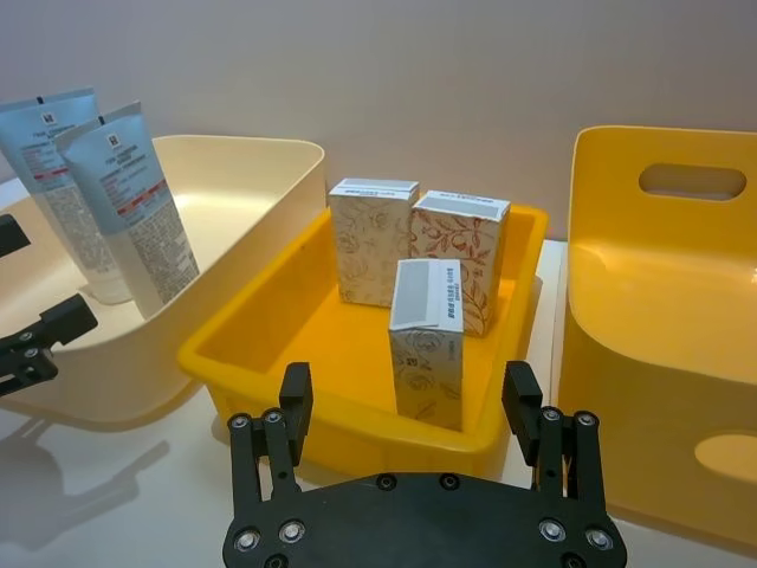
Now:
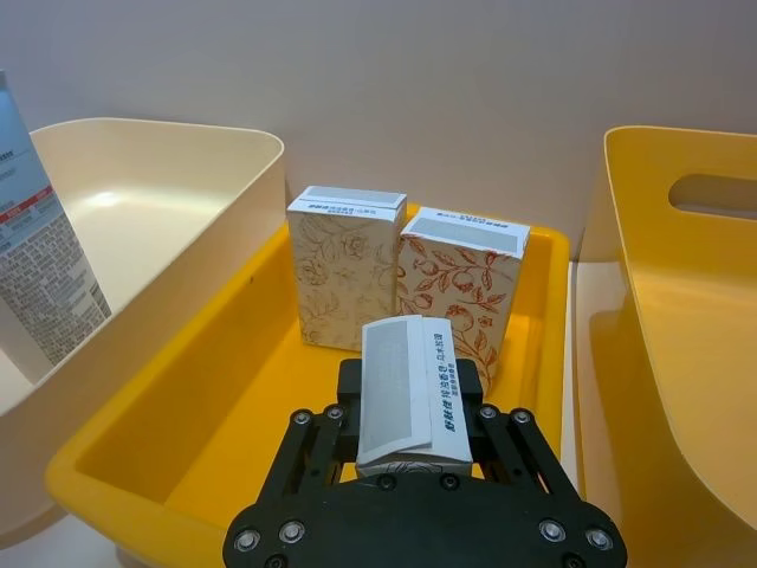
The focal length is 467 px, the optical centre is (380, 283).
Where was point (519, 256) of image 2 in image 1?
[498, 220]
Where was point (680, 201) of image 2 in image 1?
[650, 186]
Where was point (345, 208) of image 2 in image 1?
[372, 192]
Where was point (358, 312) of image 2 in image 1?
[383, 274]
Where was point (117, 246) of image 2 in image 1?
[192, 236]
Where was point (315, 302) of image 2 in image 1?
[350, 266]
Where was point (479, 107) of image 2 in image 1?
[481, 115]
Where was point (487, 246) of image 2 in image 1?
[475, 214]
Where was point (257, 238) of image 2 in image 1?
[304, 224]
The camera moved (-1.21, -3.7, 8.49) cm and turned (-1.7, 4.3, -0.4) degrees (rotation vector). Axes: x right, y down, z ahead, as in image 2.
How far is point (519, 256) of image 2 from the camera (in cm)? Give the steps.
Match in image 1: (498, 220)
Lens distortion: small
With the camera's turn undone = (498, 220) rotated by (1.7, -4.3, 0.4) degrees = (462, 208)
Disparity in x = 462 - 519 = -57 px
Pixels from centre = 462 - 380 = 82 px
Depth = (focal length × move right - pixels from centre × move ahead) / disparity = (467 × (-1.21) - 82 × 8.49) / (-57) = (-565.07 - 696.18) / (-57) = -1261.25 / (-57) = 22.1 cm
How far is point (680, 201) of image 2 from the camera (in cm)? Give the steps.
Match in image 1: (650, 186)
Lens distortion: small
With the camera's turn undone = (650, 186) rotated by (1.7, -4.3, 0.4) degrees = (607, 177)
Disparity in x = 607 - 680 = -73 px
Pixels from centre = 607 - 380 = 227 px
Depth = (focal length × move right - pixels from centre × move ahead) / disparity = (467 × (-1.21) - 227 × 8.49) / (-73) = (-565.07 - 1927.23) / (-73) = -2492.3 / (-73) = 34.1 cm
